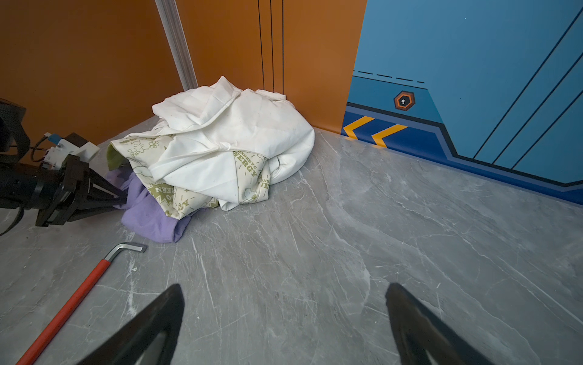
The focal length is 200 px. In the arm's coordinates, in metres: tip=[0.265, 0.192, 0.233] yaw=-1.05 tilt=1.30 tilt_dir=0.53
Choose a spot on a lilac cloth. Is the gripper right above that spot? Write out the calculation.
Lilac cloth: pixel (144, 218)
Spot straight below the gripper: below the image
Offset right in the image ≈ -0.240 m
Offset up in the image ≈ 0.179 m
Image right, in the arm's axes = (cos(yaw), sin(yaw)) = (cos(-1.05), sin(-1.05)) = (0.498, -0.867)
Image up, in the arm's axes = (-sin(yaw), cos(yaw)) = (0.867, 0.498)
Move = offset right × image right + offset up × image up = -0.240 × (0.498, -0.867) + 0.179 × (0.867, 0.498) = (0.036, 0.297) m
New position = tip + move = (0.265, 0.192) + (0.036, 0.297) = (0.301, 0.489) m
Distance to move = √(0.036² + 0.297²) = 0.299 m
Lined up (within 0.02 m)? 0.299 ≥ 0.02, so no
